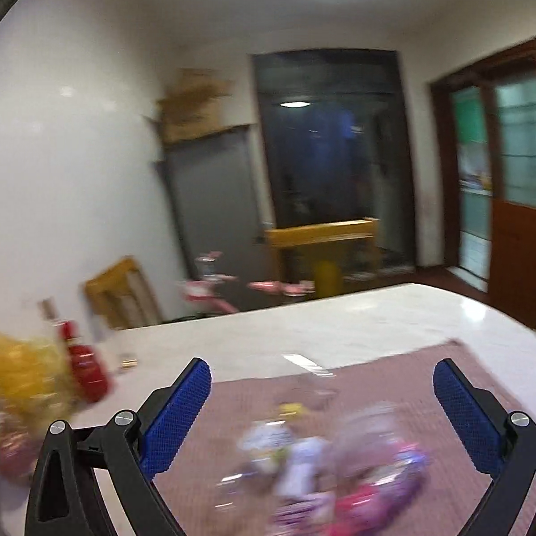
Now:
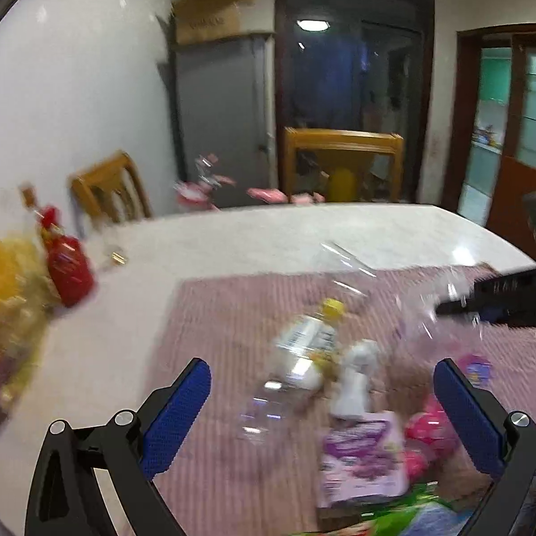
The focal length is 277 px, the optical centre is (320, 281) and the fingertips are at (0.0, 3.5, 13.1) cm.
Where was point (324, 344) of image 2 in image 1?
[279, 441]
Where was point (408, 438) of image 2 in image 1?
[335, 513]
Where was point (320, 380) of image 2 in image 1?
[276, 468]
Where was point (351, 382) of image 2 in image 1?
[295, 471]
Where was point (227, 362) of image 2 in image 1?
[210, 453]
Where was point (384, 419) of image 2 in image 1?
[320, 498]
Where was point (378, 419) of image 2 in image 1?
[315, 498]
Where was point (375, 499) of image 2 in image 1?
out of view
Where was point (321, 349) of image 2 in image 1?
[276, 446]
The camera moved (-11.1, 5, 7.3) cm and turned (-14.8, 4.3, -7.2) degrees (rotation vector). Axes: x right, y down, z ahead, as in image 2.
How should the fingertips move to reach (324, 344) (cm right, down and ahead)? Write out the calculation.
Match in image 1: (279, 441)
Lens distortion: too large to triangulate
Estimated depth ~ 27.9 cm
Right of the camera = (x - centre x) * depth / focal length = (324 - 320) * 27.9 / 277 = 0.4 cm
Down from the camera = (y - centre y) * depth / focal length = (344 - 281) * 27.9 / 277 = 6.3 cm
From the fingertips = (right, down, depth) - fingertips = (0.4, 6.3, 27.9) - (0.0, 3.5, 13.1) = (0.4, 2.8, 14.8) cm
Between the fingers? no
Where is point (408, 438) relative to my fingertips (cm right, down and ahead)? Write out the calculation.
Match in image 1: (335, 513)
Lens distortion: too large to triangulate
Estimated depth ~ 20.9 cm
Right of the camera ~ 7.9 cm
Down from the camera ~ 14.0 cm
From the fingertips = (right, down, depth) - fingertips = (7.9, 14.0, 20.9) - (0.0, 3.5, 13.1) = (7.9, 10.5, 7.8) cm
Between the fingers? no
